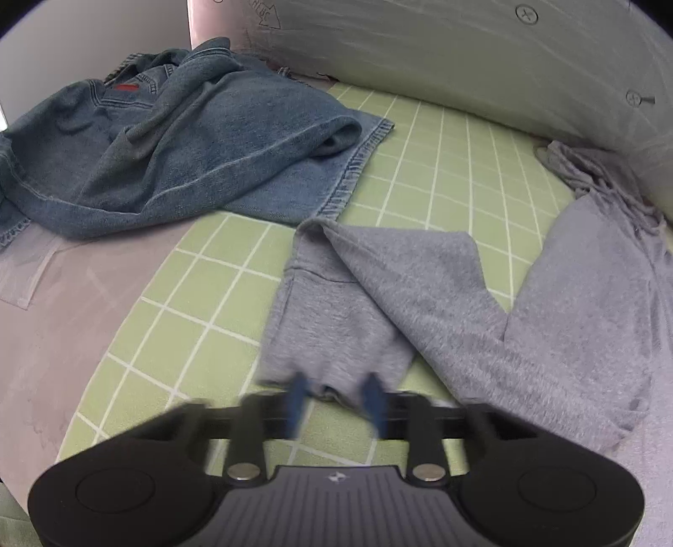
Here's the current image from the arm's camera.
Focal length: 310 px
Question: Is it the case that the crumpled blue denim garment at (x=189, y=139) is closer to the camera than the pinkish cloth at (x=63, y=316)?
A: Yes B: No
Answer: B

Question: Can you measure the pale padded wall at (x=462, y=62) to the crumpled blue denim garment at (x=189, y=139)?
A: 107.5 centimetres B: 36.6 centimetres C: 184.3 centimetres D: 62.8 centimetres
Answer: B

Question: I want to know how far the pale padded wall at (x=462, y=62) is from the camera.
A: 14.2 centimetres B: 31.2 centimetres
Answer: B

